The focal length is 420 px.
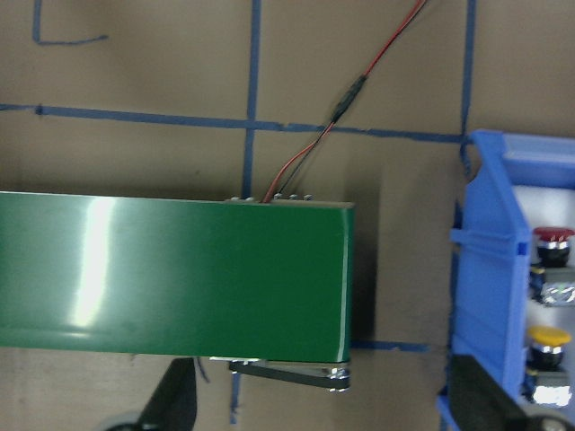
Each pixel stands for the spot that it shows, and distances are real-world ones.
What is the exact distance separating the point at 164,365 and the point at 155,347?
8.9cm

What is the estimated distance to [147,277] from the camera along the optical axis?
1.307 ft

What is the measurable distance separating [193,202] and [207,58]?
173 millimetres

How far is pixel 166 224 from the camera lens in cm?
39.6

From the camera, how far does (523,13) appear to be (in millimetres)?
457

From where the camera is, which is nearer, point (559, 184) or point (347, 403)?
point (559, 184)

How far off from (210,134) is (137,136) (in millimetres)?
81

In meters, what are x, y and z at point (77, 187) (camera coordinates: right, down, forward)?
(-0.236, -0.032, 0.465)

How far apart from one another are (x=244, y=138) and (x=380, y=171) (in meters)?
0.15

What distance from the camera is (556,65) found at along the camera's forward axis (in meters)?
0.46

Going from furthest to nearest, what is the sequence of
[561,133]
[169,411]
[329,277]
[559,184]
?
1. [561,133]
2. [559,184]
3. [329,277]
4. [169,411]

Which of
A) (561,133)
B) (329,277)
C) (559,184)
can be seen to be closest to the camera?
(329,277)

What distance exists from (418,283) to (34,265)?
0.40m

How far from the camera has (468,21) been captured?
45.7 cm

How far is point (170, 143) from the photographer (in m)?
0.46

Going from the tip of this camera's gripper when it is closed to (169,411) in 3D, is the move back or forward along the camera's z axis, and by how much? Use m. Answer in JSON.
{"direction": "back", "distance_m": 0.044}

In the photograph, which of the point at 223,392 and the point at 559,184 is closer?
the point at 559,184

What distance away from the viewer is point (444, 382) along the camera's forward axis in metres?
0.47

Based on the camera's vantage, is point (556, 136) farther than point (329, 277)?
Yes

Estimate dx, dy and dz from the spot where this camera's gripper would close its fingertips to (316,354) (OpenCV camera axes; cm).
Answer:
(1.4, 7.5, 23.9)

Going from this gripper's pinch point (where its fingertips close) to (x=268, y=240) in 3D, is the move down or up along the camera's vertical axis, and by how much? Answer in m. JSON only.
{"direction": "up", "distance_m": 0.034}

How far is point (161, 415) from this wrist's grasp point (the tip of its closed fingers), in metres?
0.07

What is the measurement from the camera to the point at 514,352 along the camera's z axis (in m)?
0.33

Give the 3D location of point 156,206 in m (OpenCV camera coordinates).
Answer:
(-0.125, -0.009, 0.394)

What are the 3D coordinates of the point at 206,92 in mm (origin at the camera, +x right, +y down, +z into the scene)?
(-92, -135, 461)

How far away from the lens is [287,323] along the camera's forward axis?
39.9cm

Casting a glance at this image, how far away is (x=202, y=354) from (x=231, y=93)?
0.901ft
